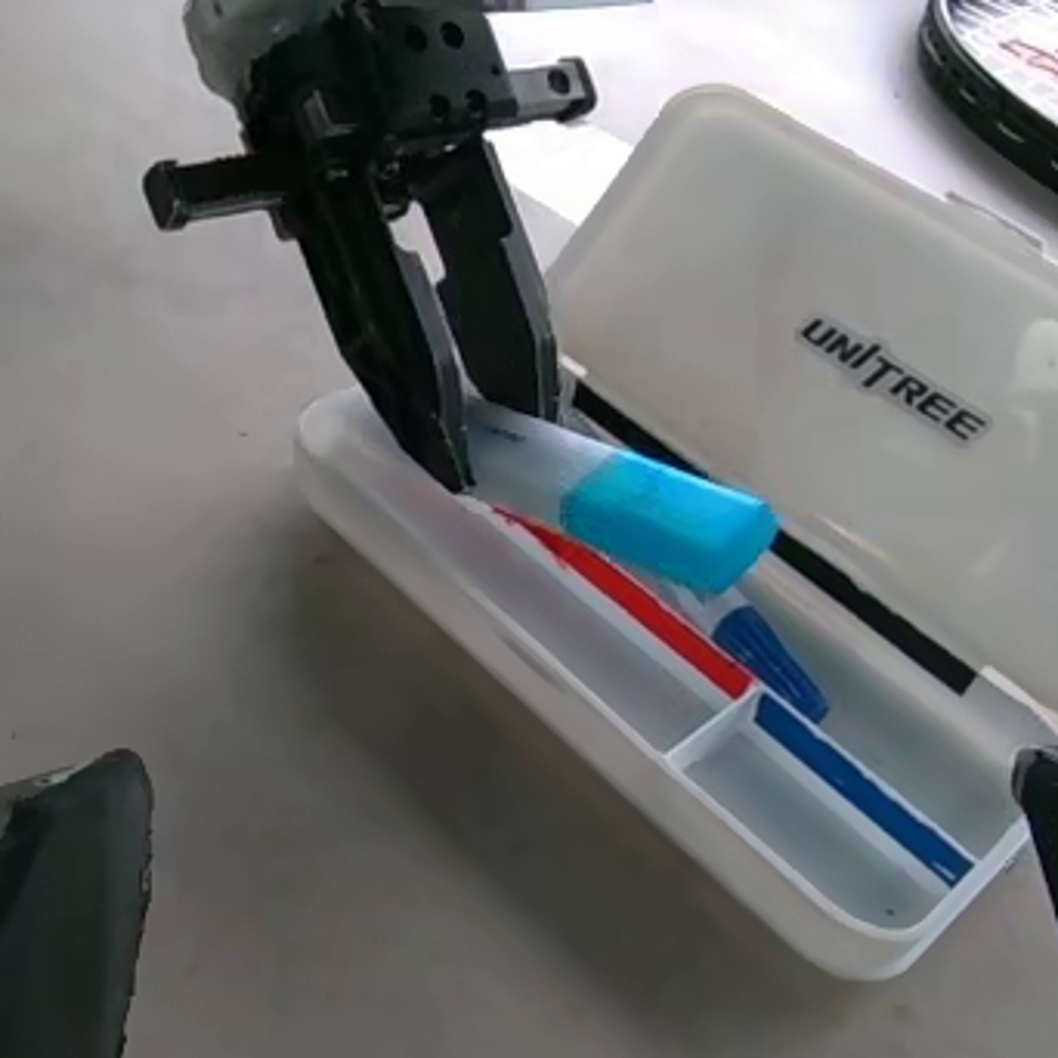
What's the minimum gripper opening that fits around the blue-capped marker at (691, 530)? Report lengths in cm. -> 2cm
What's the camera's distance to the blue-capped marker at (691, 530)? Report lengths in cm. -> 25cm
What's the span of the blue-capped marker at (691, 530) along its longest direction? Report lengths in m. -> 0.07m
